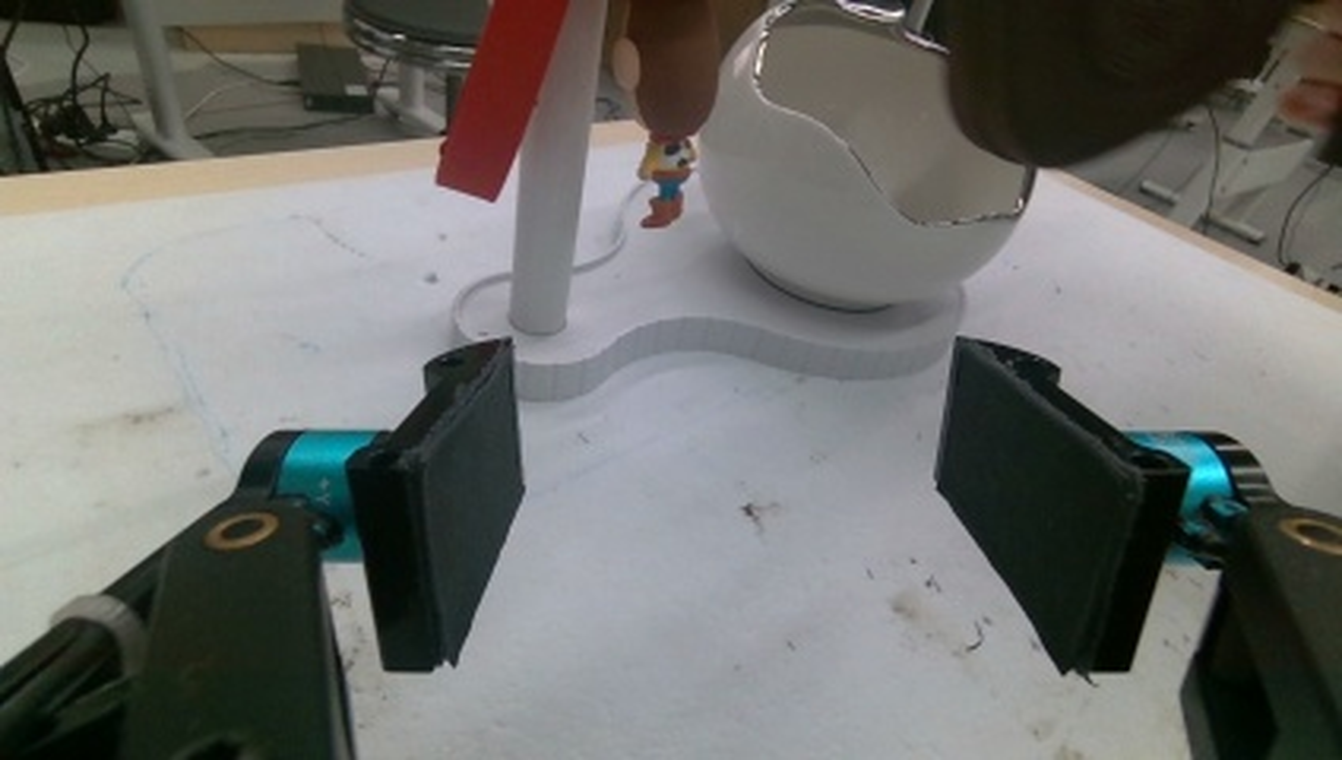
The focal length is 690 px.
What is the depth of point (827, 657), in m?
0.178
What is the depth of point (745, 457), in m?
0.230
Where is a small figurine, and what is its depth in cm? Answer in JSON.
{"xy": [663, 55], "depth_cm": 16.1}
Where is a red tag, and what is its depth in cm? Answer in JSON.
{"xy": [501, 93], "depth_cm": 16.4}
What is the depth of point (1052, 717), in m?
0.178
